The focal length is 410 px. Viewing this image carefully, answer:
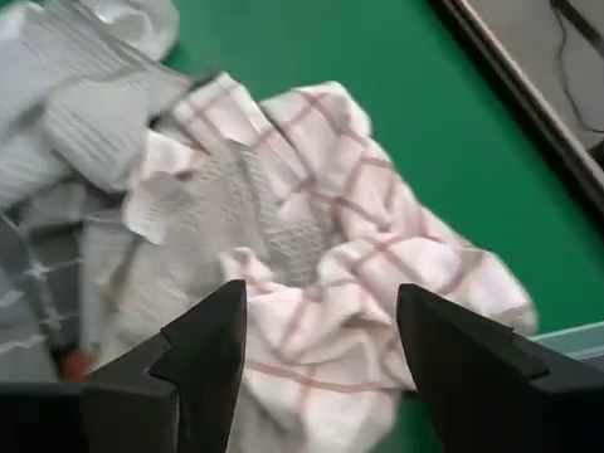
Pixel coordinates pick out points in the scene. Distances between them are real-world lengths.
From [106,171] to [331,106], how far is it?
188 millimetres

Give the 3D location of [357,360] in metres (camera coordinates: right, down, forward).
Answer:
(0.036, 0.086, 0.262)

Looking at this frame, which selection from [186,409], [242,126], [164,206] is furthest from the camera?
[242,126]

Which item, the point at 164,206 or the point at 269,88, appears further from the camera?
the point at 269,88

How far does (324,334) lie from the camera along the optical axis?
0.852 ft

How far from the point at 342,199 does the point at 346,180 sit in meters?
0.015

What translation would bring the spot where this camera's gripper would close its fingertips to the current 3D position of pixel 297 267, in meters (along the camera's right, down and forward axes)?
(-0.010, 0.011, 0.191)

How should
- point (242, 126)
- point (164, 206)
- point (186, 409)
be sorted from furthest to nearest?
1. point (242, 126)
2. point (164, 206)
3. point (186, 409)

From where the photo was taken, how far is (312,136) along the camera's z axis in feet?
1.139

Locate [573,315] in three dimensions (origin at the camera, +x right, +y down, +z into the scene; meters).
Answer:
(0.227, 0.075, 0.346)

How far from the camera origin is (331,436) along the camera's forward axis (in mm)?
236

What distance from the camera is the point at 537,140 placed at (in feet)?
1.345

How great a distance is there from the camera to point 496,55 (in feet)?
1.428

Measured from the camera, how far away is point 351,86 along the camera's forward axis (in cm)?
42.4

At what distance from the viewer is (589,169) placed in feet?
1.262

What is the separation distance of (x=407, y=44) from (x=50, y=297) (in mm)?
422

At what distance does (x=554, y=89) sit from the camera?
5.239ft

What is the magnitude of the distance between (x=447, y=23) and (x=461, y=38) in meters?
0.027

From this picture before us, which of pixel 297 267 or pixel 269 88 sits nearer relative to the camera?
pixel 297 267

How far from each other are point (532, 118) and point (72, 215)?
0.419 meters

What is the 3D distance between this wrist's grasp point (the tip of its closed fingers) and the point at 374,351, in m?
0.175

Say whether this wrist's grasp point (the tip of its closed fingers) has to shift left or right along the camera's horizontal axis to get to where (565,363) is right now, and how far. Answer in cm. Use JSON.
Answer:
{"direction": "right", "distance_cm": 3.6}

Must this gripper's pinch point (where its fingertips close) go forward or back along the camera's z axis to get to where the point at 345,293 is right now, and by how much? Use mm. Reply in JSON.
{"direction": "forward", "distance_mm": 166}

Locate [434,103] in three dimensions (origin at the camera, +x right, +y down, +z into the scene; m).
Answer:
(0.136, -0.126, 0.422)

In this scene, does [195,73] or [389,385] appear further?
[195,73]

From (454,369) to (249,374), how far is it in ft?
0.669

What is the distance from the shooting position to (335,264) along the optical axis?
0.985ft
